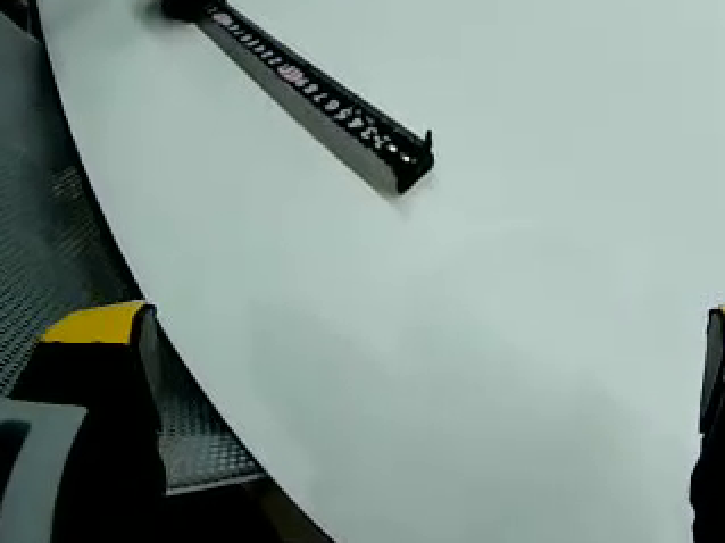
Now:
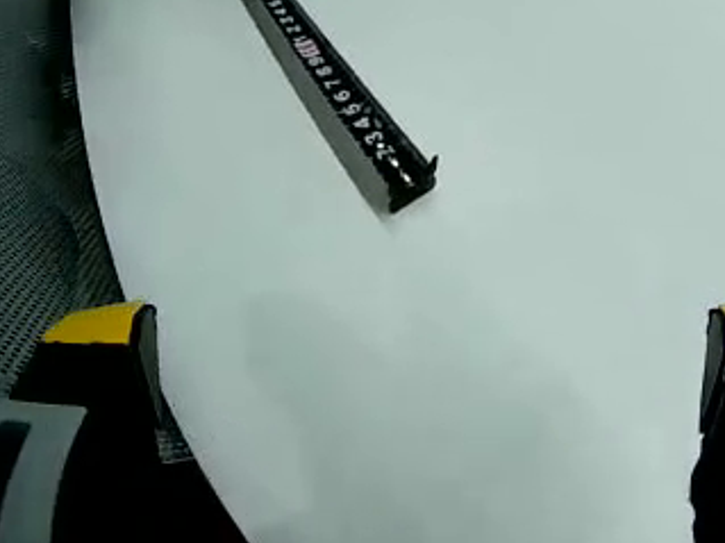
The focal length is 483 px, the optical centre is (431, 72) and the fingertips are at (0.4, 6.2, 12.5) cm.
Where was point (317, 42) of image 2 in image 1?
[299, 66]
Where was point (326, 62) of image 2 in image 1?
[311, 81]
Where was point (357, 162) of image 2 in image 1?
[358, 155]
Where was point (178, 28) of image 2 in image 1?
[162, 81]
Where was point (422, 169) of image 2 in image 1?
[419, 148]
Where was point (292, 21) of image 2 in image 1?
[272, 54]
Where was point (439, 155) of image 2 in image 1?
[431, 132]
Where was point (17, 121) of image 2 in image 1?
[20, 174]
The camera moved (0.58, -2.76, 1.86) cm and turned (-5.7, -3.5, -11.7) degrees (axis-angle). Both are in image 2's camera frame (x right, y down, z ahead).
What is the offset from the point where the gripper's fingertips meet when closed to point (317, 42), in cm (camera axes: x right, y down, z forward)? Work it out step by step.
Match in image 1: (299, 66)
Lens distortion: small
With the camera's turn undone = (299, 66) rotated by (5.7, 3.5, 11.7) degrees = (338, -5)
Disparity in y = -5 - 42 = -47 px
Pixels from centre = -5 - 72 = -77 px
Depth = (focal length × move down - pixels from centre × move ahead) / disparity = (483 × (-2.76) - (-77) × 1.86) / (-47) = (-1333.08 - (-143.22)) / (-47) = -1189.86 / (-47) = 25.3 cm
Right of the camera = (x - centre x) × depth / focal length = (317 - 431) × 25.3 / 483 = -6.0 cm
Down from the camera = (y - centre y) × depth / focal length = (42 - 72) × 25.3 / 483 = -1.6 cm
Offset = (right, down, depth) - fingertips = (-6.0, -1.6, 25.3) - (0.4, 6.2, 12.5) = (-6.4, -7.8, 12.8) cm
Between the fingers? no
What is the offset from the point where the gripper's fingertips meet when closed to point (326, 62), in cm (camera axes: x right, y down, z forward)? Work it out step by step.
Match in image 1: (311, 81)
Lens distortion: small
With the camera's turn undone = (311, 81) rotated by (5.7, 3.5, 11.7) degrees = (347, 12)
Disparity in y = 12 - 62 = -50 px
Pixels from centre = 12 - 72 = -60 px
Depth = (focal length × move down - pixels from centre × move ahead) / disparity = (483 × (-2.76) - (-60) × 1.86) / (-50) = (-1333.08 - (-111.6)) / (-50) = -1221.48 / (-50) = 24.4 cm
Right of the camera = (x - centre x) × depth / focal length = (326 - 431) × 24.4 / 483 = -5.3 cm
Down from the camera = (y - centre y) × depth / focal length = (62 - 72) × 24.4 / 483 = -0.5 cm
Offset = (right, down, depth) - fingertips = (-5.3, -0.5, 24.4) - (0.4, 6.2, 12.5) = (-5.7, -6.7, 11.9) cm
Between the fingers? no
